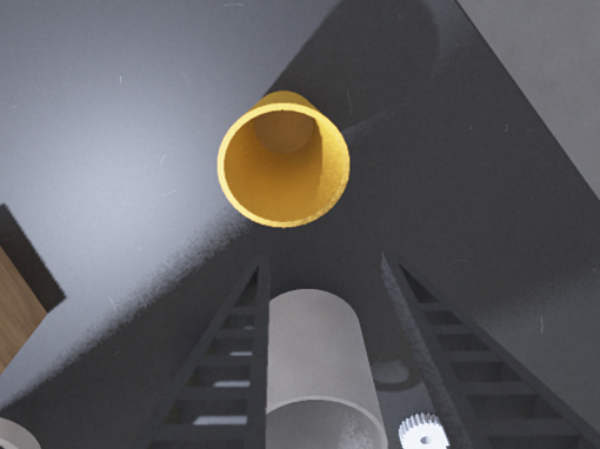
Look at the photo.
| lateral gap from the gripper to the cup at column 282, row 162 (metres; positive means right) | -0.010 |
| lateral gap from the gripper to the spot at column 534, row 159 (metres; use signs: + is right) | 0.166 |
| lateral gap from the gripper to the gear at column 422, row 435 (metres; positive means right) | 0.118 |
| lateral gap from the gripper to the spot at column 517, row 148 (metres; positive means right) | 0.152 |
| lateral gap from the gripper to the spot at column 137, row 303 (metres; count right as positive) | -0.129 |
